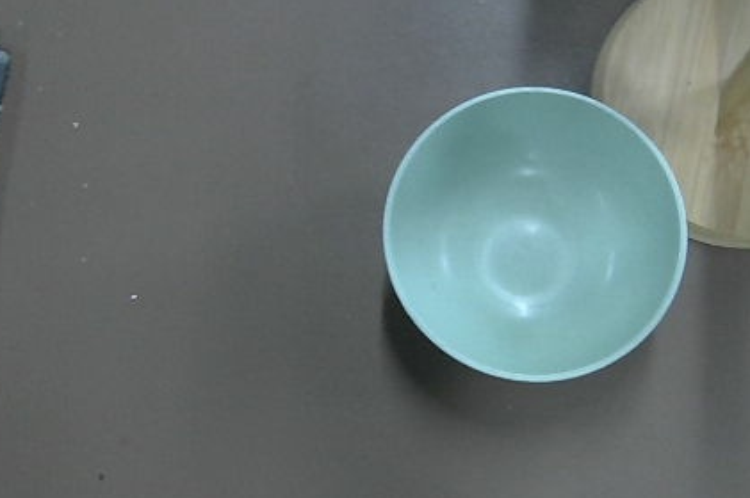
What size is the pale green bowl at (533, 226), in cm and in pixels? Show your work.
Physical size ≈ 13.4 cm
Edge pixels: (383, 234), (684, 234)
Size in the image = 684 - 383 = 301 px
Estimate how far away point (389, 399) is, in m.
0.417
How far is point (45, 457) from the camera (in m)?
0.422
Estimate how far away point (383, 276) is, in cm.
42.8
